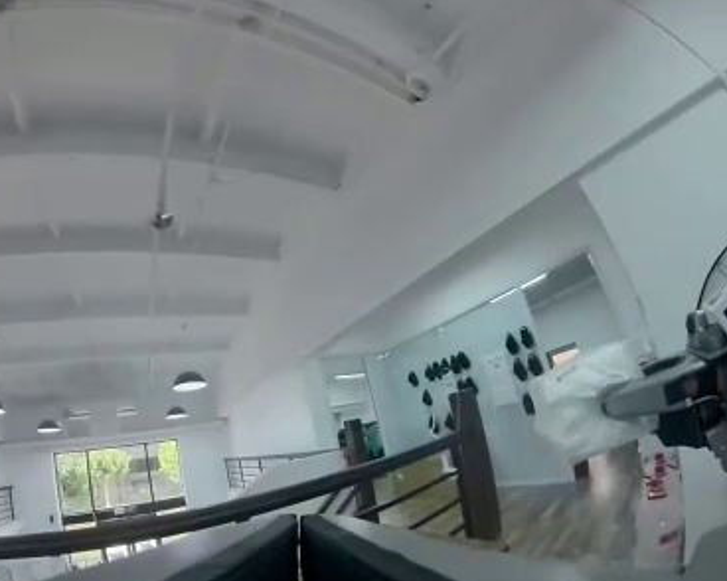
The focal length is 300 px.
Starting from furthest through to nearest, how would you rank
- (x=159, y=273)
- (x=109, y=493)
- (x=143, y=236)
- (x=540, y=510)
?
(x=109, y=493) > (x=159, y=273) > (x=143, y=236) > (x=540, y=510)

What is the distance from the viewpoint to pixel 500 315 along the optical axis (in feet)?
12.29

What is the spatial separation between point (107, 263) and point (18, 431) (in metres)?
5.31

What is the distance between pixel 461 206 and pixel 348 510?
263.3cm

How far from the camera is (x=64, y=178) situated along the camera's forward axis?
6.089 feet

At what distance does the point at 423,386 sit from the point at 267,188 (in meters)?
3.44

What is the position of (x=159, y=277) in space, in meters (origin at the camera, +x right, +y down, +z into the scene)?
(-2.753, -0.309, 3.548)

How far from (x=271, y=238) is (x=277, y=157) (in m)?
1.36

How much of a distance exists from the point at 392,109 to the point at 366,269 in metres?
1.46

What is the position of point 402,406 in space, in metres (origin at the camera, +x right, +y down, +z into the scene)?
(0.678, 1.835, 4.650)

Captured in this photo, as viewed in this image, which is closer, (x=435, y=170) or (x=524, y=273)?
(x=435, y=170)

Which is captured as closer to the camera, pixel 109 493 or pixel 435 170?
pixel 435 170

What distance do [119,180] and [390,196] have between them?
2.43m

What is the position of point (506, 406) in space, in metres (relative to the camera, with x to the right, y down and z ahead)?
(1.837, 1.336, 3.489)

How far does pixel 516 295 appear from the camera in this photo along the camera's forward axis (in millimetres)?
3632

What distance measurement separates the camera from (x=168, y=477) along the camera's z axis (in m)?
4.93

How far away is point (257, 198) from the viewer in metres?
3.18

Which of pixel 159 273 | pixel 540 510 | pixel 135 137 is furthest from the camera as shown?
pixel 159 273

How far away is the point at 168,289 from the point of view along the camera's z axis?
3.87m

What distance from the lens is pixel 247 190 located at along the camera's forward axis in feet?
9.90

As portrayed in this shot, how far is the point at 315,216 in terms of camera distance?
351.2 cm

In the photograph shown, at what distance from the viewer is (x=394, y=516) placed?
3057mm

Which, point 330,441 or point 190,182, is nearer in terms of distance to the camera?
point 190,182
